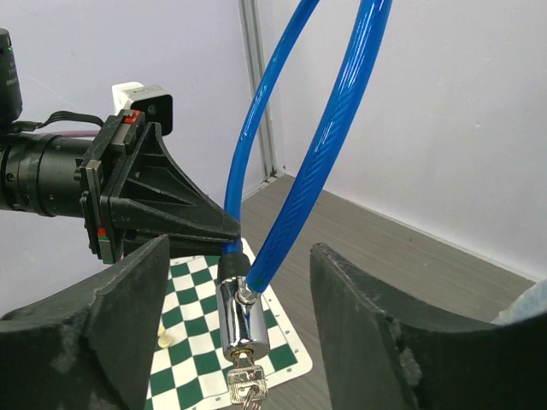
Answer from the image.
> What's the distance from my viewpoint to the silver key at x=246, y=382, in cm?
roughly 17 centimetres
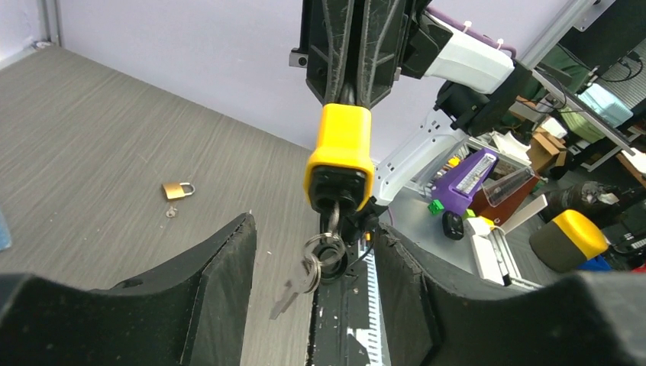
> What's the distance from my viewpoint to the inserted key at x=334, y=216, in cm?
roughly 16 centimetres
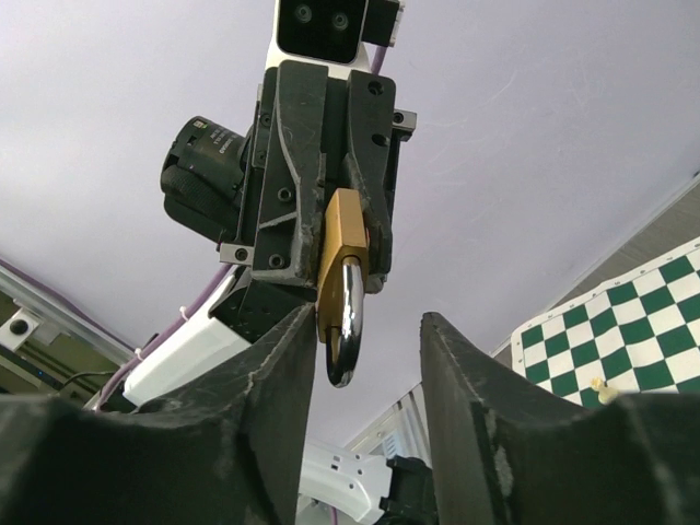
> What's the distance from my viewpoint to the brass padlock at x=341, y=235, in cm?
roughly 13 centimetres
